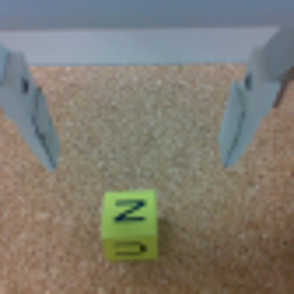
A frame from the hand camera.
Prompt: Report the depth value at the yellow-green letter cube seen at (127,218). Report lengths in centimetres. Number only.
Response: 23.4

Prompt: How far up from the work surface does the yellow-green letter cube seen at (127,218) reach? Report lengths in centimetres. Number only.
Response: 3.4

